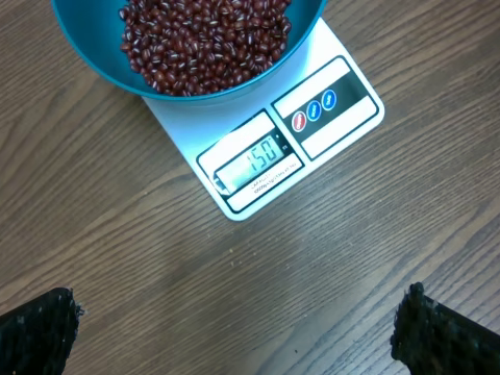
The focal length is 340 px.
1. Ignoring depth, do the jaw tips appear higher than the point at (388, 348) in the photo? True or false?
true
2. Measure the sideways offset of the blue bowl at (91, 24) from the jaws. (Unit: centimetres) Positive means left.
+10.0
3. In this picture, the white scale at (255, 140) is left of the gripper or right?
right
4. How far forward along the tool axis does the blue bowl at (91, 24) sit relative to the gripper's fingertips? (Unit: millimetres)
178
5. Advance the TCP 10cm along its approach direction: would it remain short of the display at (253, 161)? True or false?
true
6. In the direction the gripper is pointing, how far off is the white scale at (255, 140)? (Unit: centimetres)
18.5
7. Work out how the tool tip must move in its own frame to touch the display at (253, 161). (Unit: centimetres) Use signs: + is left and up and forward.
(-0.9, -2.7, +17.8)
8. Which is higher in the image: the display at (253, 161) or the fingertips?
the display at (253, 161)
